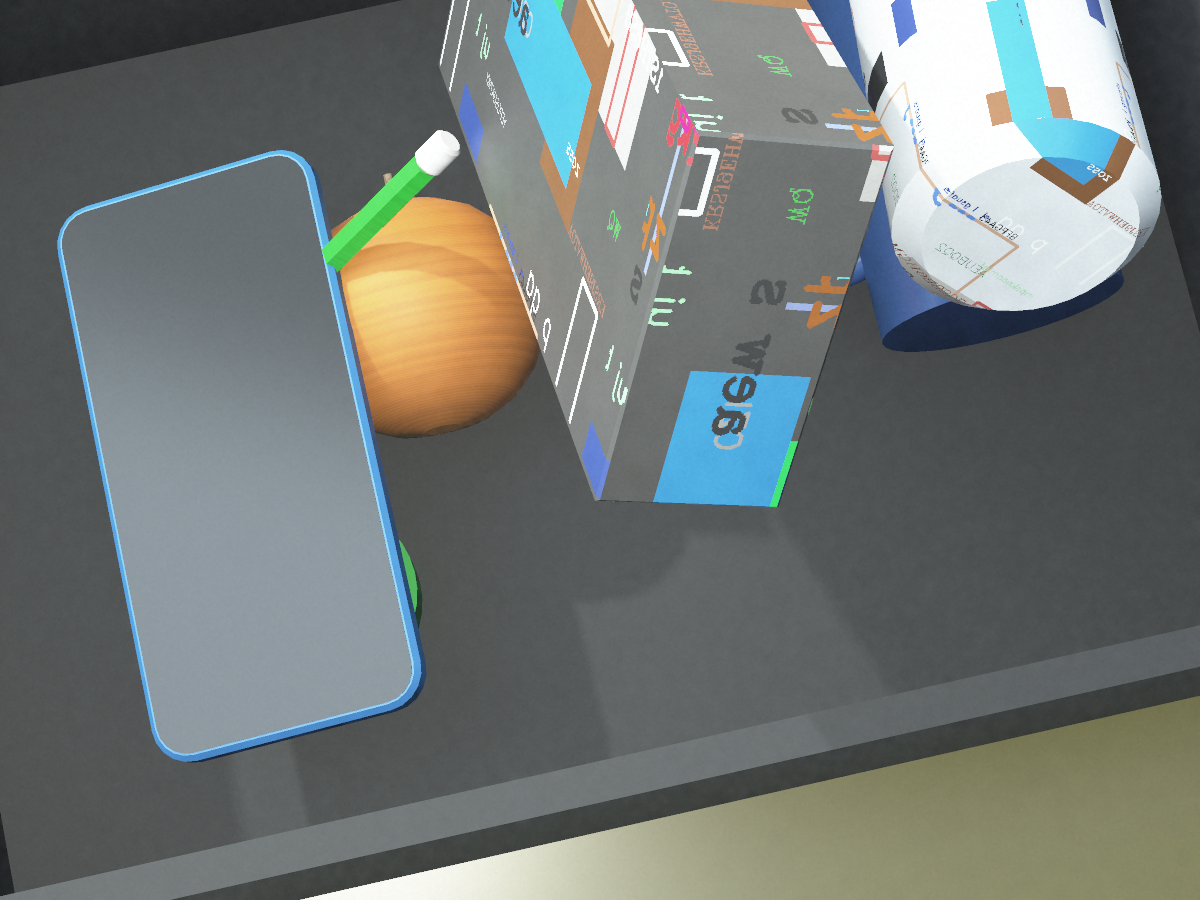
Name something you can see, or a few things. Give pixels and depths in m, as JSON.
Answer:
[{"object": "box", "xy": [672, 222], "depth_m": 0.525}]

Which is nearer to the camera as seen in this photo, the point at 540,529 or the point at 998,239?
the point at 998,239

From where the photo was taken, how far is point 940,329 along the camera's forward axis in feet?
2.40

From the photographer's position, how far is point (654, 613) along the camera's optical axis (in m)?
0.75

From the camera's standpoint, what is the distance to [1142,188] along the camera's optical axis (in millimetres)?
593

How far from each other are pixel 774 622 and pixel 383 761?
11.6 cm

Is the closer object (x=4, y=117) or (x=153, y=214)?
(x=153, y=214)

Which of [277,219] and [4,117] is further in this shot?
[4,117]

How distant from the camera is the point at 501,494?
756mm

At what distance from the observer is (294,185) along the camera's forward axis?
0.70 m

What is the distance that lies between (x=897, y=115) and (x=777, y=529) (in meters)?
0.18

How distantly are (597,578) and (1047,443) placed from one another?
0.440 feet

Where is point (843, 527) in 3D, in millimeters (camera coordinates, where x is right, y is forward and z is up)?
(69, 753, -22)

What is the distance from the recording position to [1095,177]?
58.7 centimetres

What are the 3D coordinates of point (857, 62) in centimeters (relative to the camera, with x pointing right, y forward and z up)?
(7.0, 72.1, 10.5)

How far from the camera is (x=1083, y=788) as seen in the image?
741 millimetres

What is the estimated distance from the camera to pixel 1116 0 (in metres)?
0.77

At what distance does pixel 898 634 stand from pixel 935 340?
83 millimetres
